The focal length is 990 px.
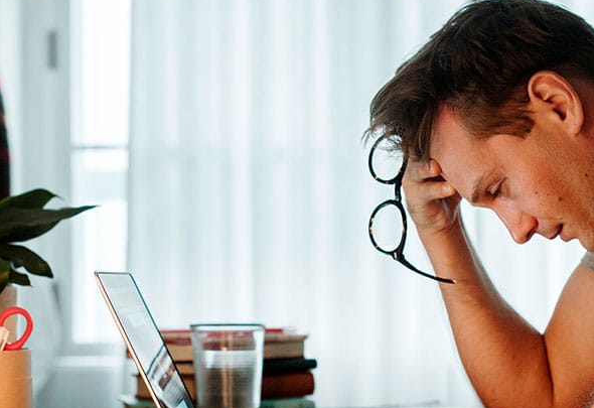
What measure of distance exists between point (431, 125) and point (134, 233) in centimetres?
171

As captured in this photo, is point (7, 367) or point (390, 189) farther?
point (390, 189)

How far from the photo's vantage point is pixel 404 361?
9.62 ft

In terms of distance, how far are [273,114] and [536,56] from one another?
177 centimetres

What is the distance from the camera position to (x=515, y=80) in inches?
50.3

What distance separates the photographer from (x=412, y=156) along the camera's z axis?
1.47 metres

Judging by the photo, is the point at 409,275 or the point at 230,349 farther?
the point at 409,275

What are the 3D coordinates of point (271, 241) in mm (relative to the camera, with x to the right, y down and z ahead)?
(-77, 112, 2950)

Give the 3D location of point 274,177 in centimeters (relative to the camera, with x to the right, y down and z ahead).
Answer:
(-7, -8, 298)

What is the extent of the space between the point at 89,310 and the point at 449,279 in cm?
175

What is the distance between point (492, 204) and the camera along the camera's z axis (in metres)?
1.39

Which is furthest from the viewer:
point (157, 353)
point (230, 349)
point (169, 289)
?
point (169, 289)

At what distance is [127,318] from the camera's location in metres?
1.08

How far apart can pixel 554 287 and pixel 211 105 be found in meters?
1.16

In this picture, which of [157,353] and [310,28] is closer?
[157,353]

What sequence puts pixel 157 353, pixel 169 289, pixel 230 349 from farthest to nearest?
pixel 169 289 → pixel 230 349 → pixel 157 353

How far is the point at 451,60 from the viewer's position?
4.33 ft

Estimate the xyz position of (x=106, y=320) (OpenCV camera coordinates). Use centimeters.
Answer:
(-59, 36, 306)

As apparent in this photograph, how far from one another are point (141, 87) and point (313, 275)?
0.77m

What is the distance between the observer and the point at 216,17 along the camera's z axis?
3.02m

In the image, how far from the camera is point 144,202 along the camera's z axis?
116 inches

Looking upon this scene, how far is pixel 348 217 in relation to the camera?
295 centimetres

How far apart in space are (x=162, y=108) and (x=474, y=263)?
5.31 ft
